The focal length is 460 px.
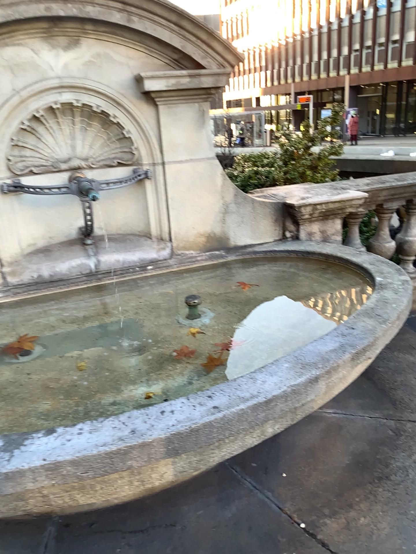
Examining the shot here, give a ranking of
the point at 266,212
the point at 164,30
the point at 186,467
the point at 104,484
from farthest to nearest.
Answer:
the point at 266,212 > the point at 164,30 > the point at 186,467 > the point at 104,484

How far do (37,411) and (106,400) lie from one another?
0.69ft

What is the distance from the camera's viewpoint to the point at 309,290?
9.70ft

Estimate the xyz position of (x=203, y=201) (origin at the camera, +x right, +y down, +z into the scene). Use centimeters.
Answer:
(-2, -41, 269)

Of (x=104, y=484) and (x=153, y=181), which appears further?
(x=153, y=181)

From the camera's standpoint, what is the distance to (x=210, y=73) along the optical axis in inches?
93.2

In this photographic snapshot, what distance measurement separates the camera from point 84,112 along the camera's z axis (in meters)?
2.40

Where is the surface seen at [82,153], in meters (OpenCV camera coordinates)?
(-0.68, -0.64, 2.50)

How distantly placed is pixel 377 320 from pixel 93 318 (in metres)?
1.51

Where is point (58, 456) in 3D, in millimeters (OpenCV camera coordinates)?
(-390, 488, 1208)

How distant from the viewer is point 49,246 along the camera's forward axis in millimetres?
2541

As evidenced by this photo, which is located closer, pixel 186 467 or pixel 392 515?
pixel 186 467

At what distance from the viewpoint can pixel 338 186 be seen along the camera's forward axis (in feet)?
10.5

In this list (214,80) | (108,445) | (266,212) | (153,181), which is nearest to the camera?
(108,445)

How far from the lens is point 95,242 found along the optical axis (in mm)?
2623

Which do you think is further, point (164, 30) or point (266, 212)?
point (266, 212)

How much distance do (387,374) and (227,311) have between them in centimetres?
114

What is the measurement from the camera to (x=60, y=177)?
8.09 feet

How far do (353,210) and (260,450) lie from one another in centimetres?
166

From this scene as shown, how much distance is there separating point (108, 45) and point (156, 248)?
109cm

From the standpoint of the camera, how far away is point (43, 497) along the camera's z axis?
1.31m

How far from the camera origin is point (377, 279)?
228 centimetres

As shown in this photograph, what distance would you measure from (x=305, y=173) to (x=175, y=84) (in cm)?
199
